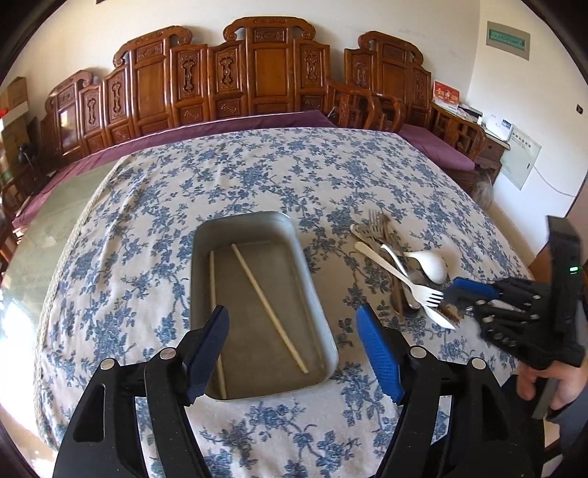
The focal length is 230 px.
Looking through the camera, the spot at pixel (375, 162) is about fifty-two centimetres away.
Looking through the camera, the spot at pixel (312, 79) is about one hundred four centimetres away.
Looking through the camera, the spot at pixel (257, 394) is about nineteen centimetres away.
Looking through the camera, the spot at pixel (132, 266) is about twenty-eight centimetres away.
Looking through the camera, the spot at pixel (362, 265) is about thirty centimetres away.
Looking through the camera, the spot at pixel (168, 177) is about forty-four centimetres away.
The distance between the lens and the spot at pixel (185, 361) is seven centimetres.
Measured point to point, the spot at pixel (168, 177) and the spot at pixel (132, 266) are twenty-five centimetres apart.
